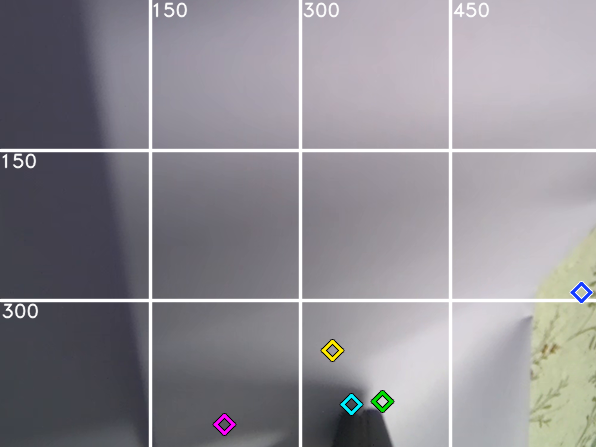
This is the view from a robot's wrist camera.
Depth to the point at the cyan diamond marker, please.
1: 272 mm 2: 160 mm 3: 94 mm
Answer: 3: 94 mm
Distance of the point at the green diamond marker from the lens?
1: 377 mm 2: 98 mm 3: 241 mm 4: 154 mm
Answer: 2: 98 mm
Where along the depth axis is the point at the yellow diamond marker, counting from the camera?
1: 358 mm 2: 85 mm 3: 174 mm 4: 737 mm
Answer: 2: 85 mm
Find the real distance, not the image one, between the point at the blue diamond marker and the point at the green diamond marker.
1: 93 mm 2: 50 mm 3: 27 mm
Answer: 1: 93 mm
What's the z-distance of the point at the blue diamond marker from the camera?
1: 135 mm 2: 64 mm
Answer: 1: 135 mm
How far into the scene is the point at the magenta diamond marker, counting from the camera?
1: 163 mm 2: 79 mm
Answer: 2: 79 mm
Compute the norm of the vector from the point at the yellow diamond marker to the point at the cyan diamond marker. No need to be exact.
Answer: 18 mm.
